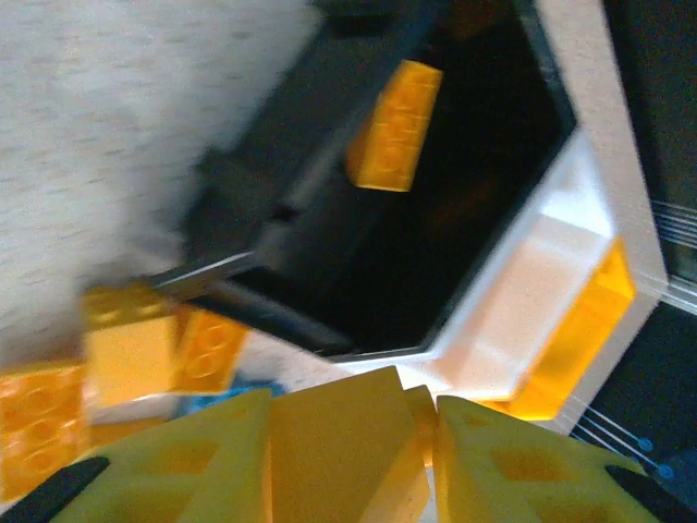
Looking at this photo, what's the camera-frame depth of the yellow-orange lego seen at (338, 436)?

85mm

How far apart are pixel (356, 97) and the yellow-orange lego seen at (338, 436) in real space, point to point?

99mm

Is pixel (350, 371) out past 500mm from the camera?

no

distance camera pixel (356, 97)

133mm

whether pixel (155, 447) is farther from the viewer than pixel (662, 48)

no

